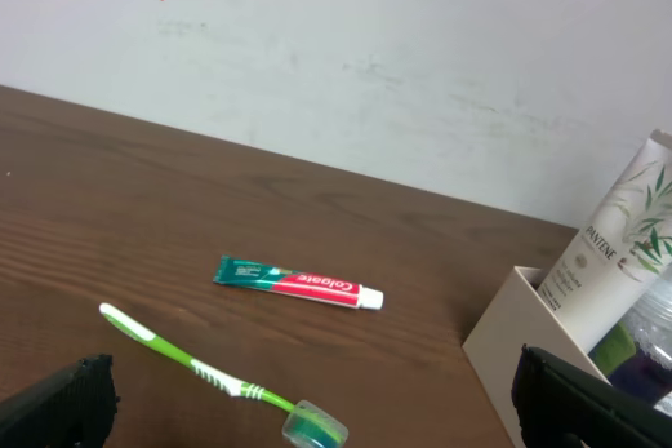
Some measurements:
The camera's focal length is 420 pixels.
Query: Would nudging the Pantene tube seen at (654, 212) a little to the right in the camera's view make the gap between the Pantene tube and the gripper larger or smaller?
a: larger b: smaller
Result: a
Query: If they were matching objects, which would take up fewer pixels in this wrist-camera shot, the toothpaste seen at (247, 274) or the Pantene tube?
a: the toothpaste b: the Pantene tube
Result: a
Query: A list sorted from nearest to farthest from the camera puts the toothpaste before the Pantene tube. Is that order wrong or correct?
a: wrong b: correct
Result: a
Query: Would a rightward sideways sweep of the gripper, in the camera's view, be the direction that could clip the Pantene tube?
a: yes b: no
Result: a
